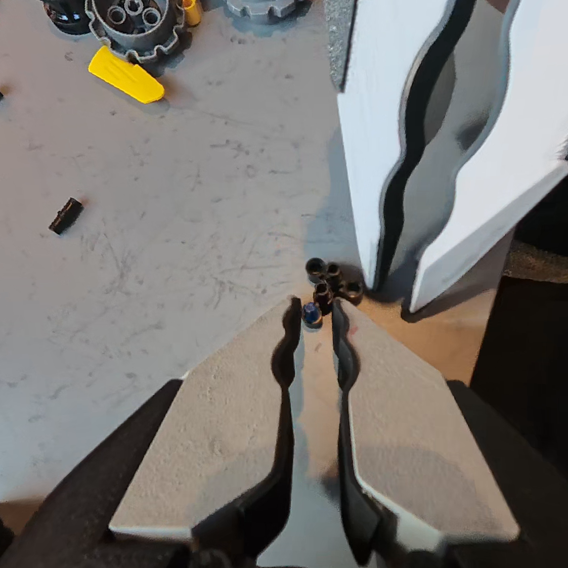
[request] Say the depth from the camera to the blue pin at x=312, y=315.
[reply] Roughly 14.8 cm from the viewpoint.
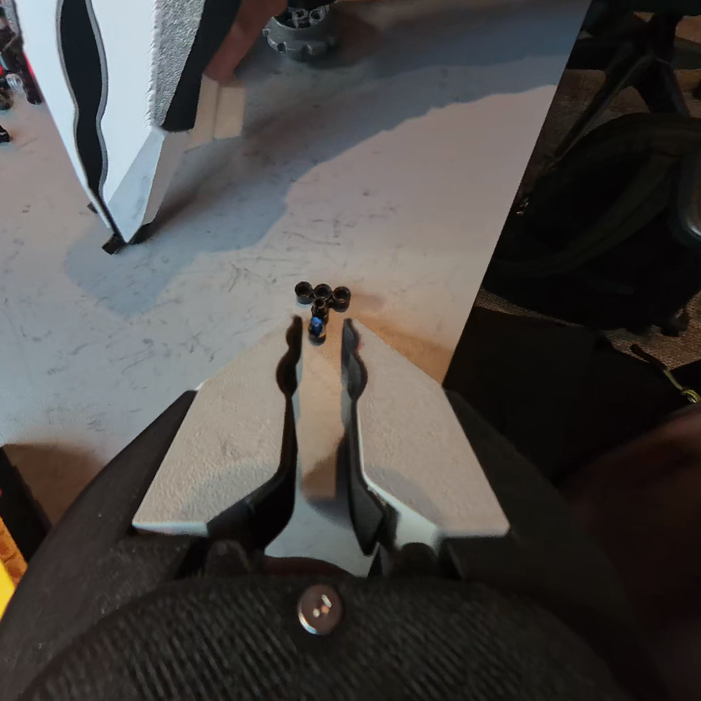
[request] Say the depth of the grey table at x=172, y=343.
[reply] Roughly 15.0 cm from the viewpoint.
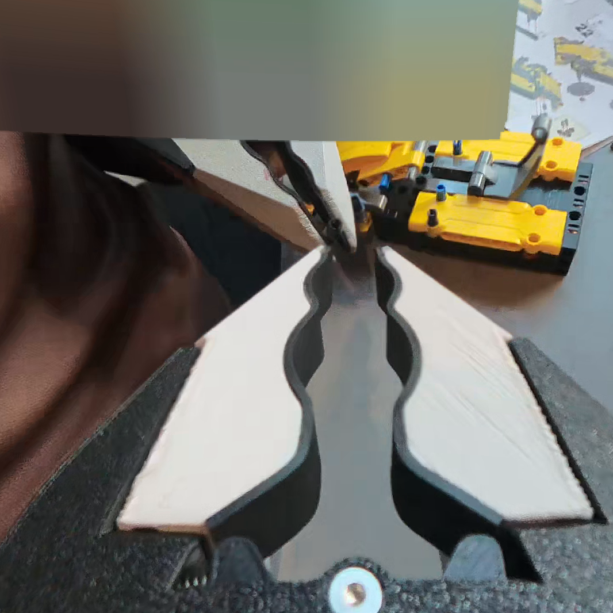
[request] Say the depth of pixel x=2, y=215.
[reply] Roughly 23.2 cm from the viewpoint.
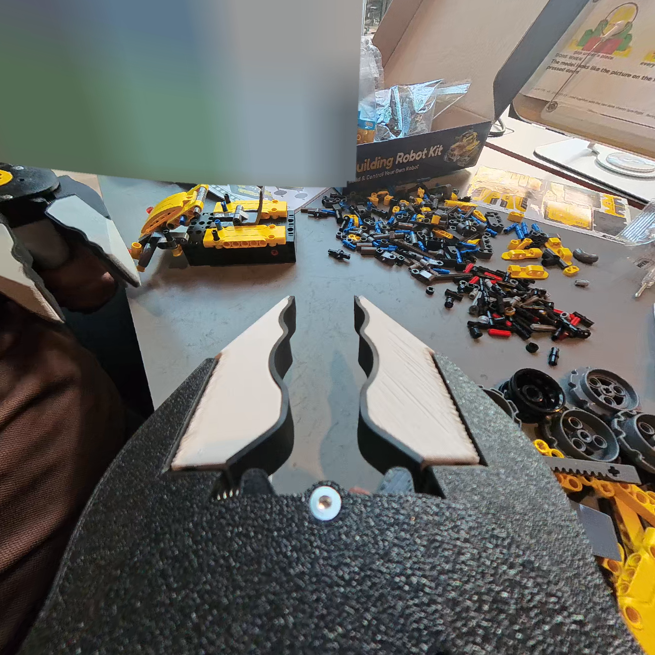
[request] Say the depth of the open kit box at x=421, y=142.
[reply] Roughly 34.7 cm from the viewpoint.
